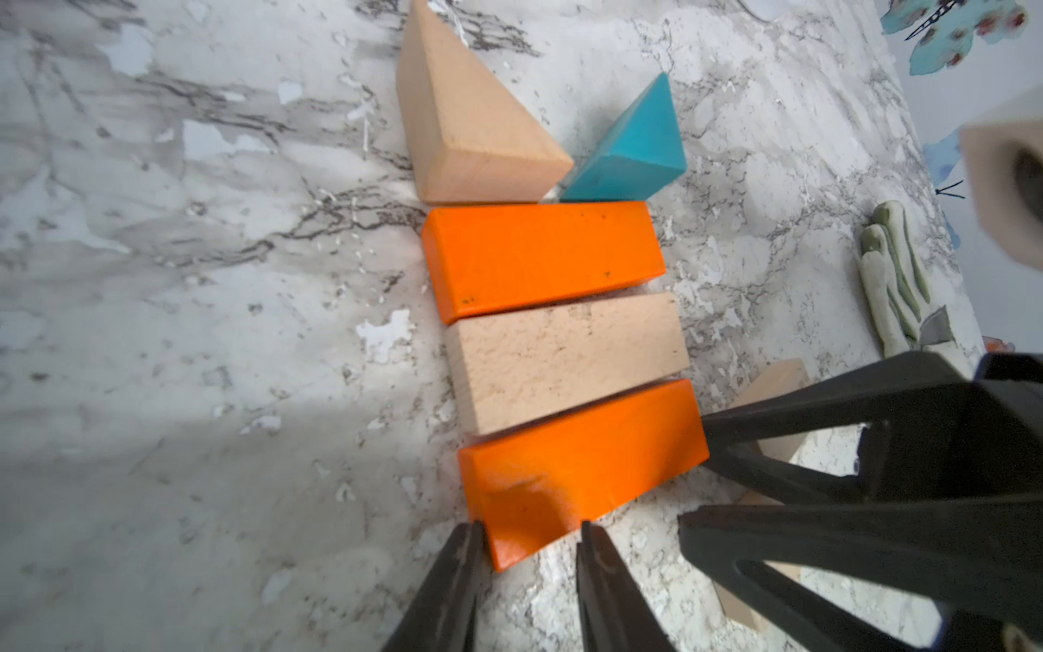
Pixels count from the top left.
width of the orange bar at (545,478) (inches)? The orange bar at (545,478): about 1.1 inches.
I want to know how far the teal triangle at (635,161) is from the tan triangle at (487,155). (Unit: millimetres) ~56 millimetres
